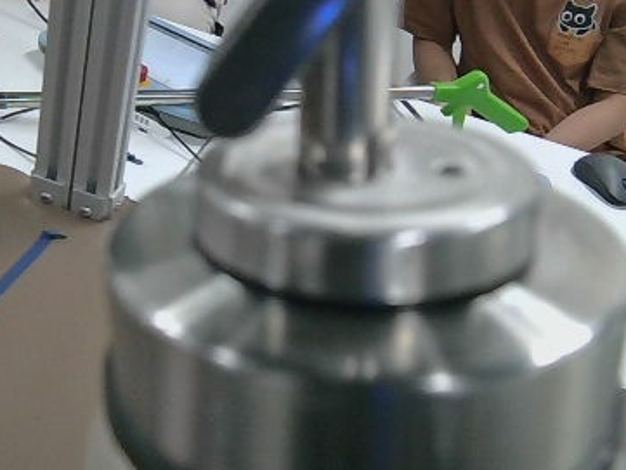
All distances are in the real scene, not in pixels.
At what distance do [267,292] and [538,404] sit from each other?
0.07 metres

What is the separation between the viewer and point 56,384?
47.4 cm

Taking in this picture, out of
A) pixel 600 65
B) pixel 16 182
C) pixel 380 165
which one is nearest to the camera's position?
pixel 380 165

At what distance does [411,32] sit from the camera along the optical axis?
5.492ft

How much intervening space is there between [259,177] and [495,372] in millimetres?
70

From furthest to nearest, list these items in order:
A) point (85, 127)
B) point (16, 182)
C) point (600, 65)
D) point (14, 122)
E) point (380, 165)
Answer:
point (600, 65) > point (14, 122) > point (16, 182) > point (85, 127) > point (380, 165)

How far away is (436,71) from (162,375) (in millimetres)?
1520

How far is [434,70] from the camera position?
64.24 inches

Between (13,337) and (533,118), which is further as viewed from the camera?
(533,118)

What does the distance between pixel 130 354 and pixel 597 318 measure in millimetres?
145

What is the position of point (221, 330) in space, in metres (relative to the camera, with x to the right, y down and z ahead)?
(-0.020, 0.021, 0.176)

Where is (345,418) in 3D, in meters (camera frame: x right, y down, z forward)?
(0.007, 0.038, 0.170)

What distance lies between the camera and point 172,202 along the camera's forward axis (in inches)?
8.57

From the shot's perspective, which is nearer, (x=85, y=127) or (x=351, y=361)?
(x=351, y=361)

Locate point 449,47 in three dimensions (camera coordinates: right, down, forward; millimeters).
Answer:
(281, -386, 1660)

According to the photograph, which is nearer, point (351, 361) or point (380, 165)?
point (351, 361)

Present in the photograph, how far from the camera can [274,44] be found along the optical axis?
0.16 m

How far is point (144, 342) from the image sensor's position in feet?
0.60

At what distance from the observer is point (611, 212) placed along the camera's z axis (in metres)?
1.10

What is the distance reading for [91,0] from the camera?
0.52 metres

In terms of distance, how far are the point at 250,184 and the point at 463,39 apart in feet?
4.97

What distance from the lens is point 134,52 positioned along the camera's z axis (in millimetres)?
539

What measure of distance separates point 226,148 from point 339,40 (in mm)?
49
